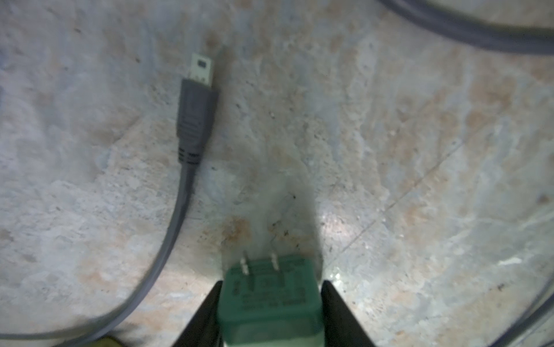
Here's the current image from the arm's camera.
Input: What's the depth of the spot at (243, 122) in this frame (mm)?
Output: I'd estimate 72 millimetres.
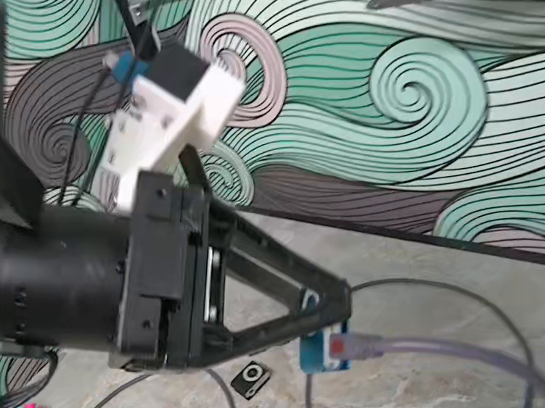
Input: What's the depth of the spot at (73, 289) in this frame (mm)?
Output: I'd estimate 167 millimetres.
